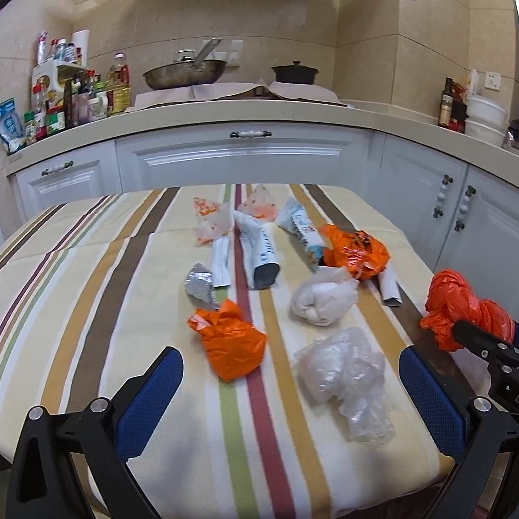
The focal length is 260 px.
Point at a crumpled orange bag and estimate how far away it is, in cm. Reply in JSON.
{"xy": [228, 337], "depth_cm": 15.8}
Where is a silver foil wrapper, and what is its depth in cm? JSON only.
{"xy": [199, 286], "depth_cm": 21.9}
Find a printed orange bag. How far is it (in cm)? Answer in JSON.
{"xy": [354, 253], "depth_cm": 24.1}
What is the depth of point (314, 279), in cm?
20.9
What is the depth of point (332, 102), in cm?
71.3
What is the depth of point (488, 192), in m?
0.445
